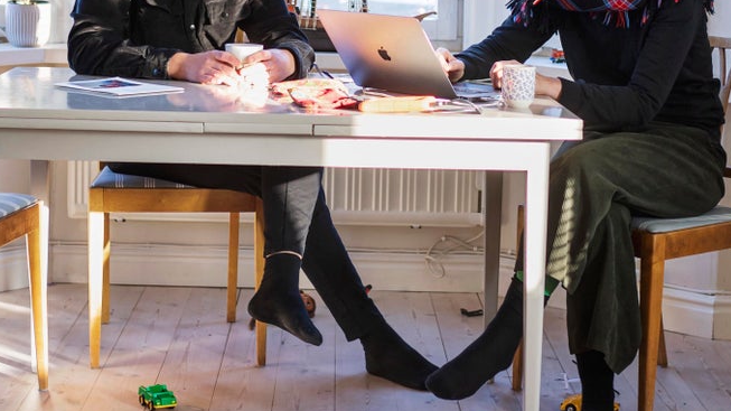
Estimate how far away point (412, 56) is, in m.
2.68
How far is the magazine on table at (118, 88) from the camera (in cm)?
271.5
